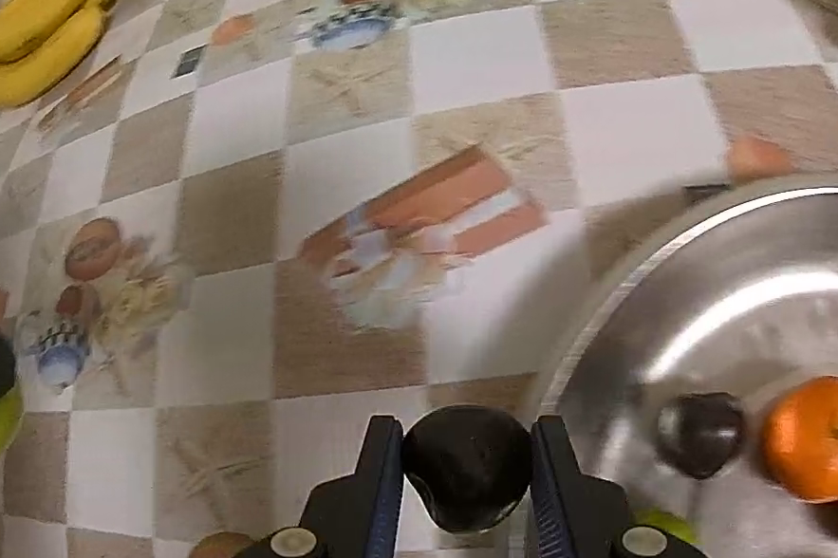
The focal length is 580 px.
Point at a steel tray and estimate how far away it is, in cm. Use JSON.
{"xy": [792, 298], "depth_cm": 18.5}
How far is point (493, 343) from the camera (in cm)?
21.0
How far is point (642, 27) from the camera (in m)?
0.245
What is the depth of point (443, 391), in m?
0.208
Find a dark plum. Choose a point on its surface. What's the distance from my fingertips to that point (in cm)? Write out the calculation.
Where the fingertips would meet: pixel (464, 445), depth ≈ 12.9 cm
Dark plum: pixel (468, 464), depth ≈ 10.9 cm
Forward = object depth - fingertip depth = 10.9 - 12.9 = -2.0 cm
Right of the fingertips ≈ 0.1 cm
Down from the fingertips ≈ -0.2 cm
Total distance = √(forward² + right² + down²) = √((-2.0)² + 0.1² + (-0.2)²) = 2.0 cm
